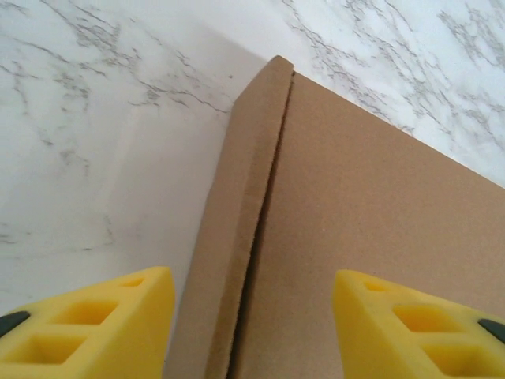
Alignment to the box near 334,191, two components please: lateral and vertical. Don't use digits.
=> Right three centimetres / up one centimetre
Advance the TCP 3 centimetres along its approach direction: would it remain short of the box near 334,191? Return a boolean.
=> True
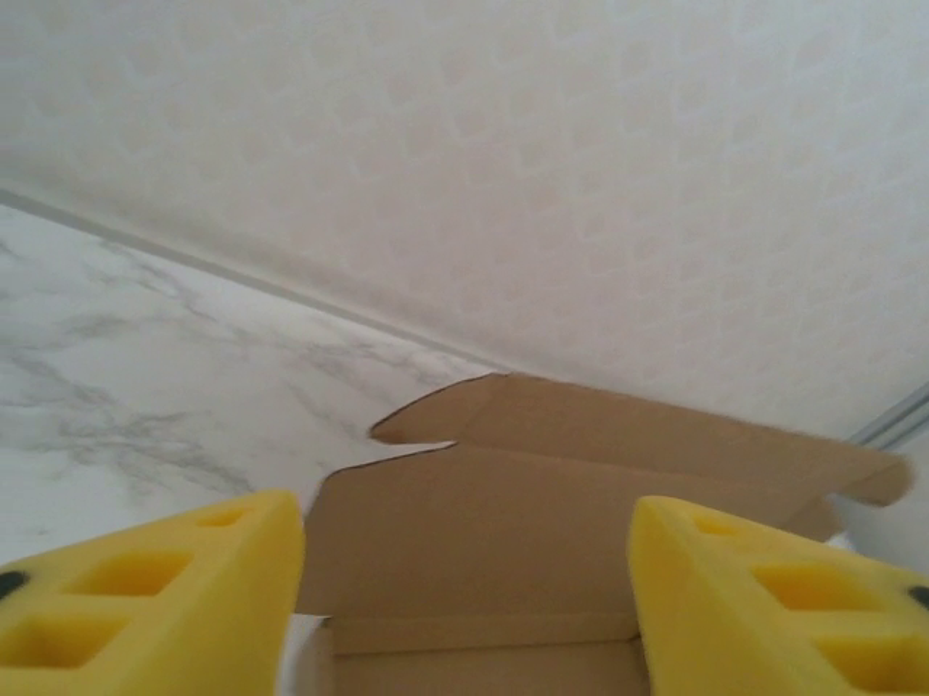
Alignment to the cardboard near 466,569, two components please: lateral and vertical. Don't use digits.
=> Left zero centimetres / down nineteen centimetres
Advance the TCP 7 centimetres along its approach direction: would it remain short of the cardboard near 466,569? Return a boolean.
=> True
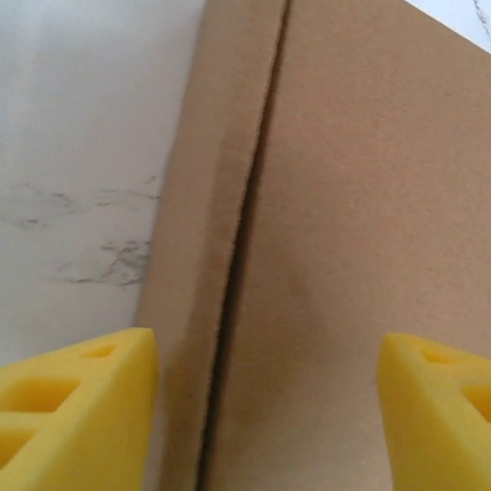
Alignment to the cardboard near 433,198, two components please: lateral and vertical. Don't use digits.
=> Right five centimetres / up one centimetre
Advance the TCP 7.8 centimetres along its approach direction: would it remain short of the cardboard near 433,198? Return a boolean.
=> False
